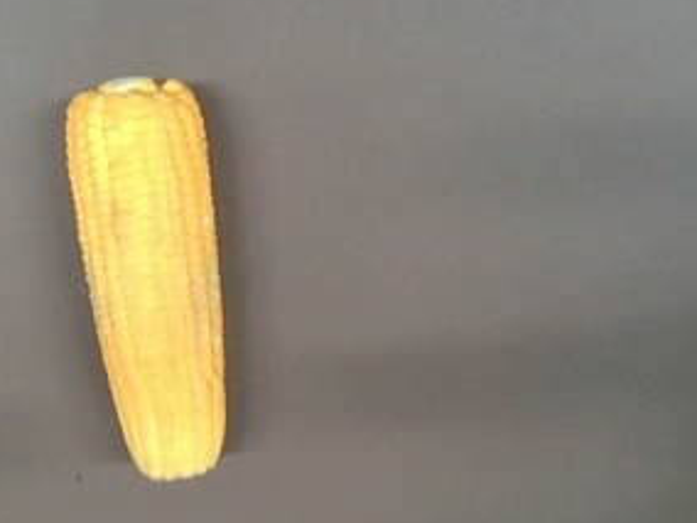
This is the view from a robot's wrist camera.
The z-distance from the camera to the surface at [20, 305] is 0.38 metres.
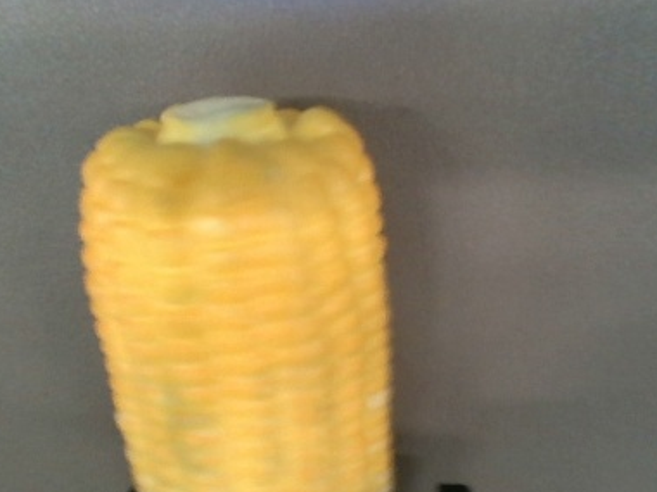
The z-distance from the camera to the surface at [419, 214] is 0.14 metres.
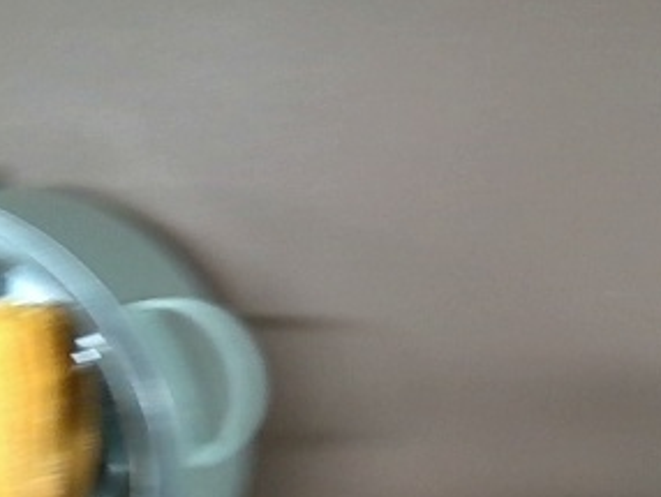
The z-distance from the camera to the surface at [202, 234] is 0.48 metres.
